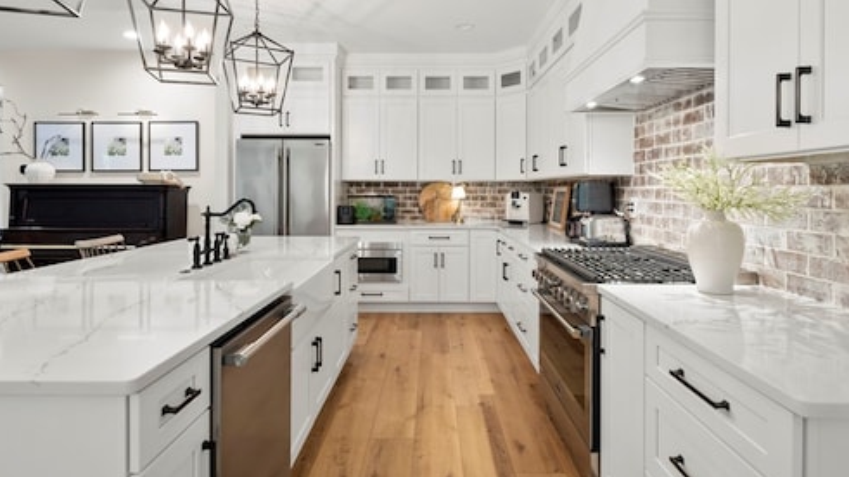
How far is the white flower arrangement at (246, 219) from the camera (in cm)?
270.9
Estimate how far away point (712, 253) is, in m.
1.702
